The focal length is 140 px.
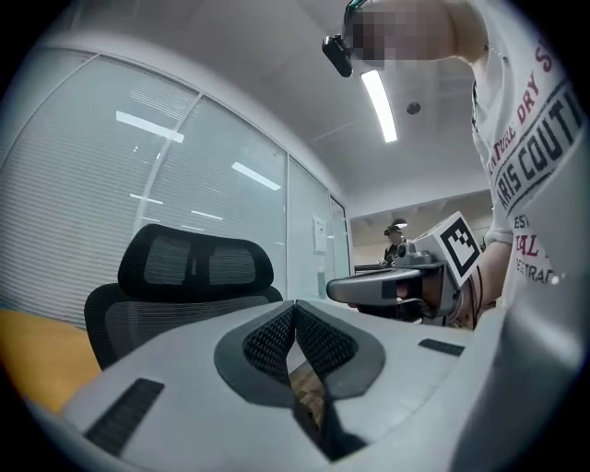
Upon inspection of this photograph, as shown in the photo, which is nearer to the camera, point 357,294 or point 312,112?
point 357,294

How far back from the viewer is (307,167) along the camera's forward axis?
70.14 inches

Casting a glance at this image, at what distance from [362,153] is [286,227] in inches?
87.62

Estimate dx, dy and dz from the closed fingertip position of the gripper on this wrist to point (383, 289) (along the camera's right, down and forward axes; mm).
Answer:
(80, 0, 8)

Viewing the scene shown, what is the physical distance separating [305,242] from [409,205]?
2515 mm

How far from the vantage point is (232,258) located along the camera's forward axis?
36.9 centimetres

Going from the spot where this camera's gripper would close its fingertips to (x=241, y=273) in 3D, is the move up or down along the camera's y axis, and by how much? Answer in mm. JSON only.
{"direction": "down", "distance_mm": 54}

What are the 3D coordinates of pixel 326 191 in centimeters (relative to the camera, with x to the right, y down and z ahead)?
(53.7, -73.2, 224.8)

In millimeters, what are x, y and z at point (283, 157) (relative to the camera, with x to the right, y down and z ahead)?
(-127, -872, 1439)

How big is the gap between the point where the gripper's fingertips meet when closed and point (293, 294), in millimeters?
1214

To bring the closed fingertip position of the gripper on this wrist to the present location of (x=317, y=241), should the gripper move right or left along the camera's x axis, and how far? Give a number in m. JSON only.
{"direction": "right", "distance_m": 0.276}

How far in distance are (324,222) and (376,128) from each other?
1.810m

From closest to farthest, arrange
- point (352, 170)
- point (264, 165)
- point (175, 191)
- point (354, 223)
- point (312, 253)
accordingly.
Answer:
point (175, 191)
point (264, 165)
point (312, 253)
point (352, 170)
point (354, 223)

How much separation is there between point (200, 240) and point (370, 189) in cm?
337.3

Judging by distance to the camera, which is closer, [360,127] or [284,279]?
[284,279]

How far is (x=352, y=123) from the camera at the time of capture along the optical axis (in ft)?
5.760

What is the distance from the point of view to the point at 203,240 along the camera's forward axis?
0.340 metres

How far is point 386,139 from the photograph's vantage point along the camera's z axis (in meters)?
1.604

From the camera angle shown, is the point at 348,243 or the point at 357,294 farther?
the point at 348,243

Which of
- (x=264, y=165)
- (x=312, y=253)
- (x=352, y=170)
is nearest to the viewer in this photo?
(x=264, y=165)

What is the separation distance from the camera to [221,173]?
33.65 inches

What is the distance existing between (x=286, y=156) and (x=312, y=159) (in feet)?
2.188

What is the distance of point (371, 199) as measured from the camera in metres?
2.814

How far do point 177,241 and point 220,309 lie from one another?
210 millimetres

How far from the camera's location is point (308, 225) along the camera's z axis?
161.1 centimetres

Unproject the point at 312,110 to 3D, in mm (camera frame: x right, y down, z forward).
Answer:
(268, -1845, 1640)

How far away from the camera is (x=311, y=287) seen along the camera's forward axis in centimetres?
146.6
